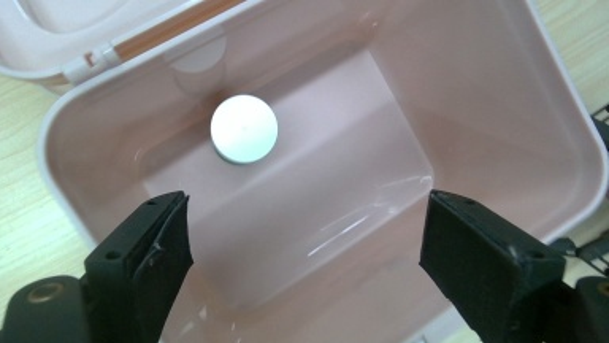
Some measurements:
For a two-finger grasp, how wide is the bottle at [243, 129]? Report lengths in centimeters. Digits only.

4.0

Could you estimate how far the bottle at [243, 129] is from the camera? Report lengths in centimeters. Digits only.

20.4

